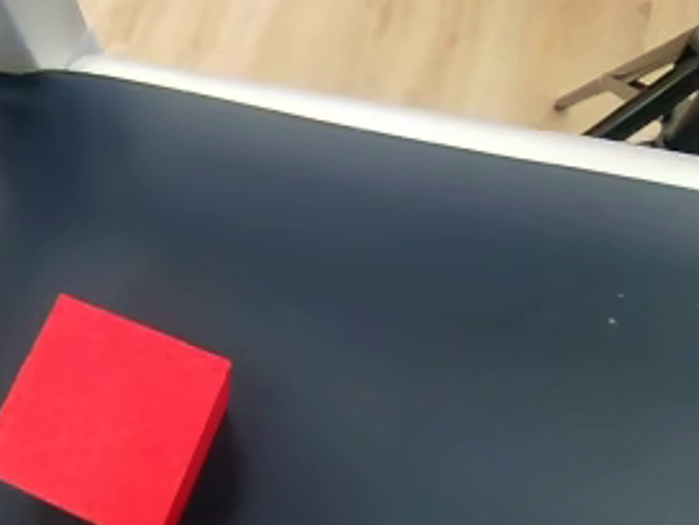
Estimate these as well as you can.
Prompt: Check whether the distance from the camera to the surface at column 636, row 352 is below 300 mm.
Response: Yes

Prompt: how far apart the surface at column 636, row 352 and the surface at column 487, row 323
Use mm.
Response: About 30 mm.

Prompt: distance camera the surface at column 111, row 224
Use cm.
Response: Approximately 15.7 cm.

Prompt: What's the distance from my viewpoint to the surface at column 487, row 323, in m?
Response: The camera is 0.156 m from the surface at column 487, row 323.

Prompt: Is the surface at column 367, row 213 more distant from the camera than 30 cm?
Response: No

